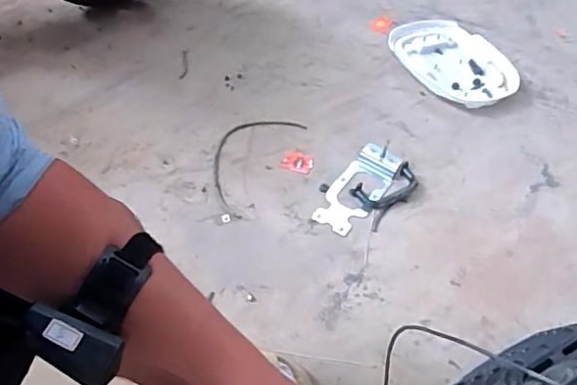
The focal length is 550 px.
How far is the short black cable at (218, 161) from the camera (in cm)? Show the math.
Edges: (296, 122), (224, 214)
True span: about 27.1 cm
Span in pixels = sqrt((296 - 224)^2 + (214 - 122)^2) = 117 px
Distance from the camera = focal length * true span / span in pixels = 550 * 27.1 / 117 = 127.4 cm
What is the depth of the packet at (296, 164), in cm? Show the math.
Edges: (282, 157), (312, 167)
True span: about 7.4 cm
Span in pixels = sqrt((312 - 282)^2 + (167 - 157)^2) = 32 px
Distance from the camera = focal length * true span / span in pixels = 550 * 7.4 / 32 = 127.2 cm
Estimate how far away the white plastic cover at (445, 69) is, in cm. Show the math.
Edges: (391, 28), (512, 95)
True span: about 38.5 cm
Span in pixels = sqrt((512 - 391)^2 + (95 - 28)^2) = 138 px
Distance from the camera = focal length * true span / span in pixels = 550 * 38.5 / 138 = 153.4 cm
